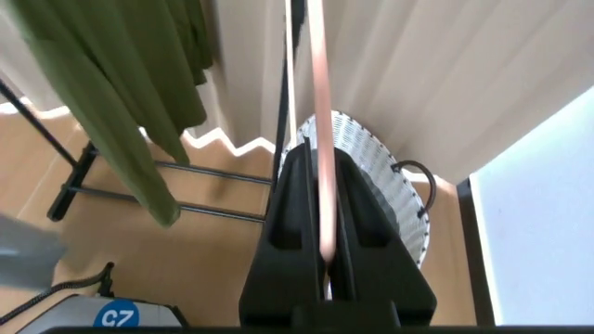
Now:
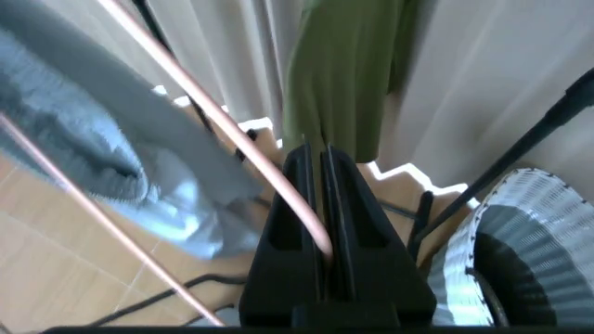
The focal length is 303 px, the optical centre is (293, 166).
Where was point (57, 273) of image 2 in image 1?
out of view
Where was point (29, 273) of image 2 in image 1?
out of view
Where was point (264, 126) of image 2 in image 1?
hidden
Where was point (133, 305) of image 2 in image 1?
out of view
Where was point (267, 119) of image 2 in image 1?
hidden
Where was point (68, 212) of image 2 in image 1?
out of view
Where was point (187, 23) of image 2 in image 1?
out of view
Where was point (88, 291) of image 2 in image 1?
out of view
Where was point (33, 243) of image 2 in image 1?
out of view
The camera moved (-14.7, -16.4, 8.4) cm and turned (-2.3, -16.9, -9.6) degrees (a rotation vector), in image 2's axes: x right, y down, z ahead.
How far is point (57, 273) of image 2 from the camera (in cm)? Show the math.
In image 1: out of view, so can't triangulate
Depth by eye ≈ 113.0 cm
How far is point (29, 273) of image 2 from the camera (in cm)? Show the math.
In image 1: out of view, so can't triangulate
Depth by eye ≈ 113.8 cm
